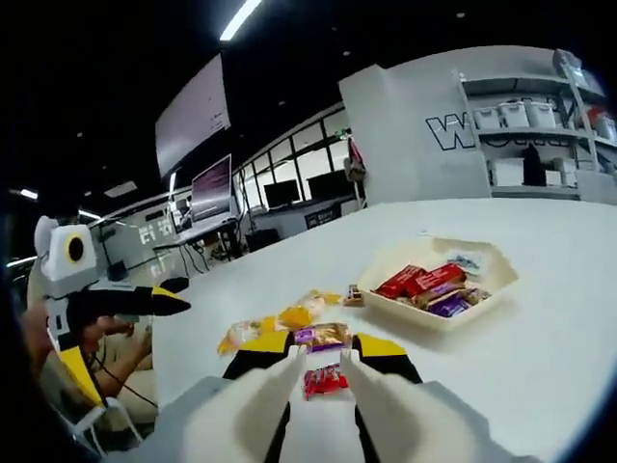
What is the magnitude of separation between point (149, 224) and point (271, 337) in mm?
5968

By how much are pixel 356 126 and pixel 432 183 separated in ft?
6.493

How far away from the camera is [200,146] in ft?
1.962

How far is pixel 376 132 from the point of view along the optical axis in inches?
94.30

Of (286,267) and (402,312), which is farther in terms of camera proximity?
(286,267)

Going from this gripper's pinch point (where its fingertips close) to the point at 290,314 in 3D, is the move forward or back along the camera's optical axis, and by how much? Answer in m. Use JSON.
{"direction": "forward", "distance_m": 0.114}

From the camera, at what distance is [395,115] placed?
214.9 cm

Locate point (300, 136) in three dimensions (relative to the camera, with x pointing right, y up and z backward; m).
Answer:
(-0.448, 2.331, -4.055)

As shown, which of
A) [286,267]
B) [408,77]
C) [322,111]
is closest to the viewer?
[286,267]

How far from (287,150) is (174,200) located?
3401 millimetres

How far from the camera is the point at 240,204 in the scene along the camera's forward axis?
5.632 m

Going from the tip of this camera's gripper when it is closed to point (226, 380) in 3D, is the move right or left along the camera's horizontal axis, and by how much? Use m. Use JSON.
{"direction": "left", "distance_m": 0.044}

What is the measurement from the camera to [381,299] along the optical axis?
201mm

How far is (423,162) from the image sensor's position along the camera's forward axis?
1075 mm

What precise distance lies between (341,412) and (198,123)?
0.872 m

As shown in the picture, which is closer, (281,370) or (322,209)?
(281,370)

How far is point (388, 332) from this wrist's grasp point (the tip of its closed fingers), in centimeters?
9.4

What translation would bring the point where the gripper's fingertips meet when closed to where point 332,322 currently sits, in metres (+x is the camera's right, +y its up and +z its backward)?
(0.002, -0.035, -0.088)

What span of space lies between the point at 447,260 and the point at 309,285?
229mm

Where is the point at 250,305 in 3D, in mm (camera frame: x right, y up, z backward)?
(-116, -104, -312)

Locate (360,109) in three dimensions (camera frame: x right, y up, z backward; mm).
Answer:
(556, 1873, -2399)

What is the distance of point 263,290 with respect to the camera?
0.359 metres

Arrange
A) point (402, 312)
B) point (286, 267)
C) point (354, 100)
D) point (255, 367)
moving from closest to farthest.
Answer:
point (255, 367) < point (402, 312) < point (286, 267) < point (354, 100)

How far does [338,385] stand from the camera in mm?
132

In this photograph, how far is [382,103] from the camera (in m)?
2.175

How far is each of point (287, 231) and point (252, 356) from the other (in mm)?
2528

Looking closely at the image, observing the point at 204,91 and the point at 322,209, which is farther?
the point at 322,209
